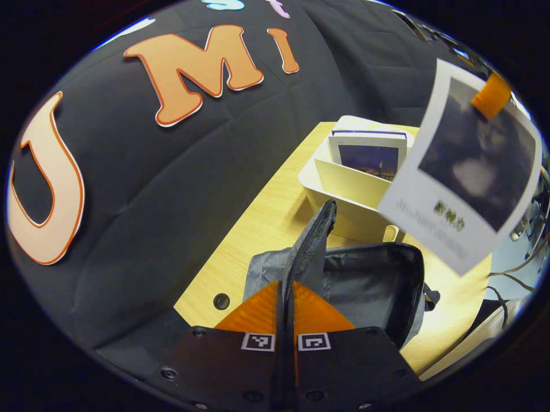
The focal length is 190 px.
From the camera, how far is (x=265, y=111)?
51.9 centimetres

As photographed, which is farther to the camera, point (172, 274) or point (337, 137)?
point (172, 274)

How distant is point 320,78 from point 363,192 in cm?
80.3

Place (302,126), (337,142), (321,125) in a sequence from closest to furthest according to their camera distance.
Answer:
(337,142), (302,126), (321,125)

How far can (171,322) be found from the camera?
421mm

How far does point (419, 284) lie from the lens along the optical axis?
0.231 metres

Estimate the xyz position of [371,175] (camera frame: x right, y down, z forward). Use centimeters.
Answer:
(19.8, -7.2, 33.5)

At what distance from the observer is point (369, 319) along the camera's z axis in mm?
253

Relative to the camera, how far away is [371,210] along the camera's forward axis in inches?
11.57

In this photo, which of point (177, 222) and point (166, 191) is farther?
point (177, 222)

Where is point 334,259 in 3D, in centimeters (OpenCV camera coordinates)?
(12.2, 12.5, 34.9)

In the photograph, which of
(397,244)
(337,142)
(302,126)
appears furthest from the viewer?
(302,126)

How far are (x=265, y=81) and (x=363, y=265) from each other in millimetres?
638

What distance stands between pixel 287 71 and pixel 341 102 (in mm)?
637

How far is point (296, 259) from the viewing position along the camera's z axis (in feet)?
0.446

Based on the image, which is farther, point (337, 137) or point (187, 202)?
point (187, 202)

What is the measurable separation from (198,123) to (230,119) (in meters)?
0.101

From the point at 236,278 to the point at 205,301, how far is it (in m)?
0.130

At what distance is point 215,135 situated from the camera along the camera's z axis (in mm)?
408

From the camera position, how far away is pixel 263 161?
0.611m

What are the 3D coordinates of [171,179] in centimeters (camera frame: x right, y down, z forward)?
(-23.0, -6.6, 35.4)

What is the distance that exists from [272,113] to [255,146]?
154 mm

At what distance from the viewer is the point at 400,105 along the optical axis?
827 millimetres
